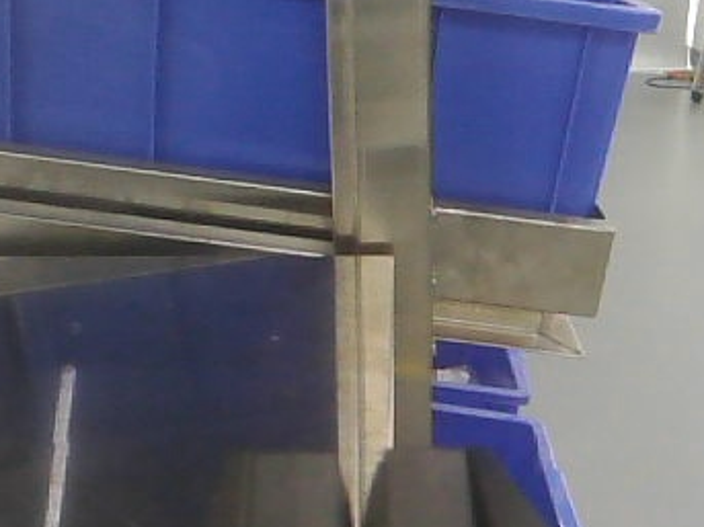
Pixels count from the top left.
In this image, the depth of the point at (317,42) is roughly 0.661 m.
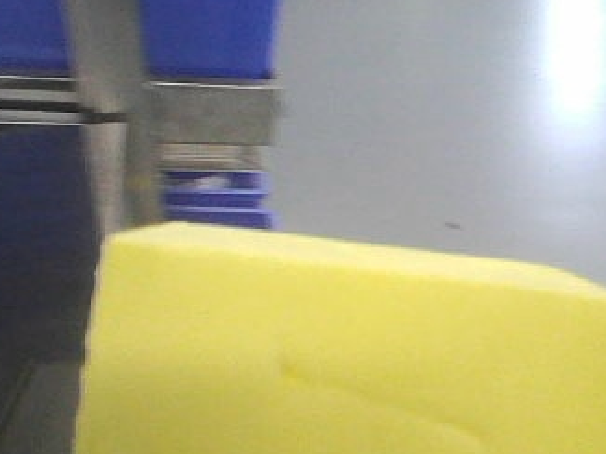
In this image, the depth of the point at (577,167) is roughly 2.361 m.
